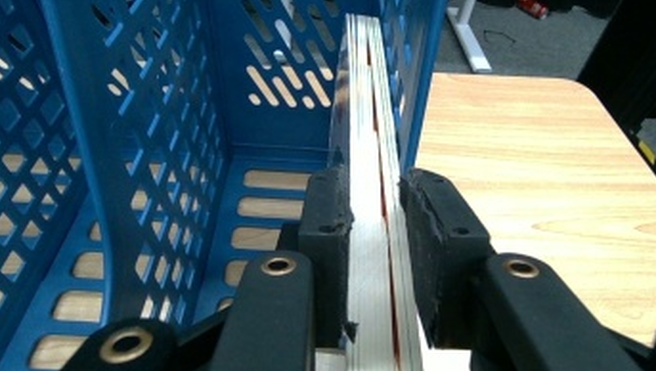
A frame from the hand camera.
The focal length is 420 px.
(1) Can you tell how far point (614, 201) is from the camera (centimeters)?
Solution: 29.2 cm
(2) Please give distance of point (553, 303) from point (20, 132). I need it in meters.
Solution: 0.233 m
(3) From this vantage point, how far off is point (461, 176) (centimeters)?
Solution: 29.7 cm
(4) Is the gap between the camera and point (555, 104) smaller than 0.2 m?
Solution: No
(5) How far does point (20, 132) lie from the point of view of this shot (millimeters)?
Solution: 202 mm
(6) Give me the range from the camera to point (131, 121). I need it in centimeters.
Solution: 12.9 cm
